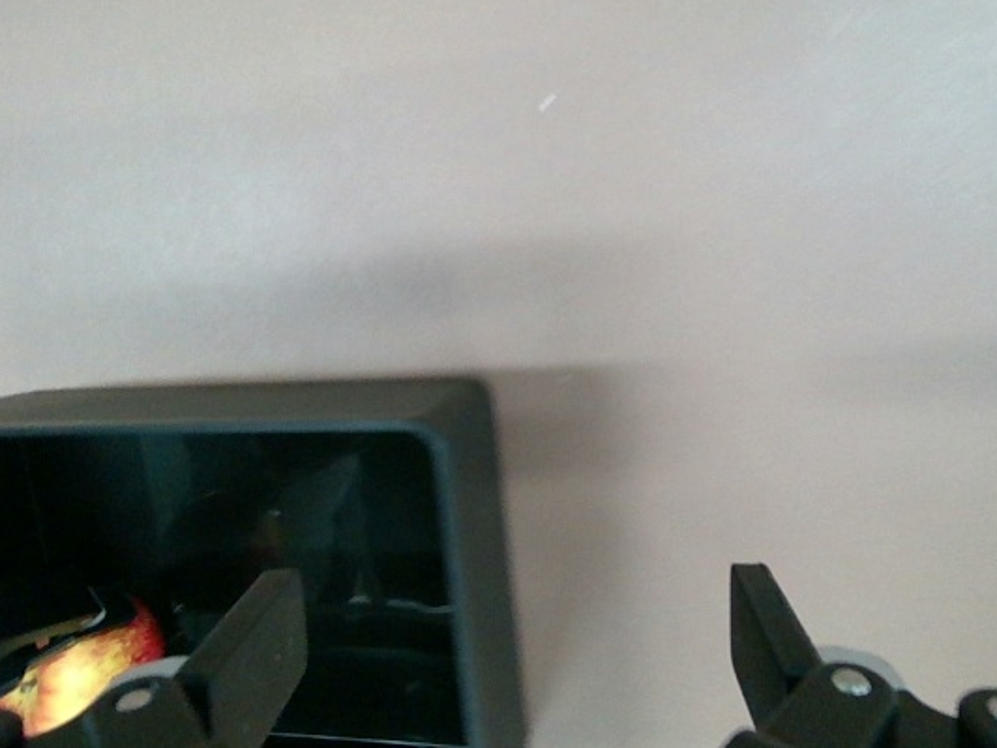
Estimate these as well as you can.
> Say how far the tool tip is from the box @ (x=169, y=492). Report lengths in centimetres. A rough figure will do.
32cm
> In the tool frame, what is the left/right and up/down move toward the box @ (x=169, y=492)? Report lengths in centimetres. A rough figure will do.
21cm left, then 7cm down
